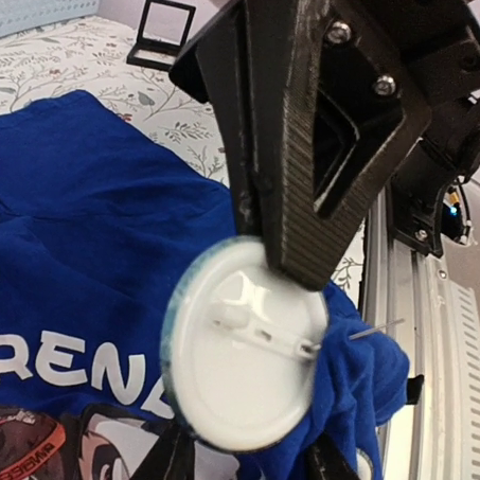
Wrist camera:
Lateral offset direction of the T-shirt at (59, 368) relative to the TCP: left or right? Tell me briefly.
Answer: Left.
How much reach is still needed along the approach axis to get level with the T-shirt? Tell me briefly.
Answer: 5.2 centimetres more.
